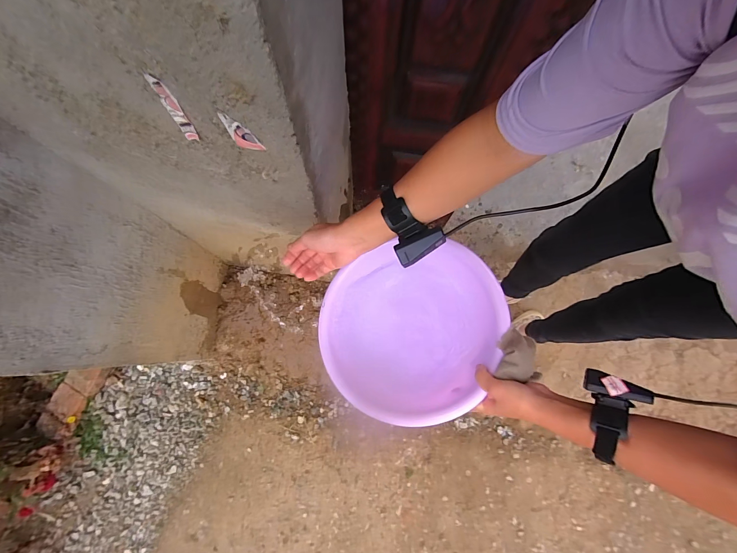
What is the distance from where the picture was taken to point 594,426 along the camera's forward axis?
1.280 feet

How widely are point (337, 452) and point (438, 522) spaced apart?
17.77 inches

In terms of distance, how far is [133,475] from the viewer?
46.31 inches

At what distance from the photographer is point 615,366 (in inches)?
45.95

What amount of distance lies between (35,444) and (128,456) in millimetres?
275

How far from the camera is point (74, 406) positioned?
1150 millimetres

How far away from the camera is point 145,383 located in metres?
1.197

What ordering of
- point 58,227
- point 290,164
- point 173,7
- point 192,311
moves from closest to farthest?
point 173,7
point 290,164
point 58,227
point 192,311

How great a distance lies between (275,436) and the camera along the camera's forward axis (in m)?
1.184

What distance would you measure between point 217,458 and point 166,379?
1.159 feet

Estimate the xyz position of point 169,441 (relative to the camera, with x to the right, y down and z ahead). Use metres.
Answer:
(-0.734, 0.610, 1.171)

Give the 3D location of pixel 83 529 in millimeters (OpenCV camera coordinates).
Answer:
(-1052, 934, 1170)

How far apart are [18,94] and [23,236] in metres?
0.214

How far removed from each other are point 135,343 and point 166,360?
0.173 metres

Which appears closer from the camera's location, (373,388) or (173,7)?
(173,7)

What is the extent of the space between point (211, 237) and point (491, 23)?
770 mm

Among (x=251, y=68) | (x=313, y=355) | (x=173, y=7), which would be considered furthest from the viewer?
(x=313, y=355)

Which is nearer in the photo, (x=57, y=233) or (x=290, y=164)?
(x=290, y=164)

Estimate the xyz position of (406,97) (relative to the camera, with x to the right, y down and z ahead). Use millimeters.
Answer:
(79, -372, 659)

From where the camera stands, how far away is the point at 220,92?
1.017ft

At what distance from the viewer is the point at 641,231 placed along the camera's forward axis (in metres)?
0.592

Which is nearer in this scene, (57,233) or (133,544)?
(57,233)

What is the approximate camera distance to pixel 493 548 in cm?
117.3
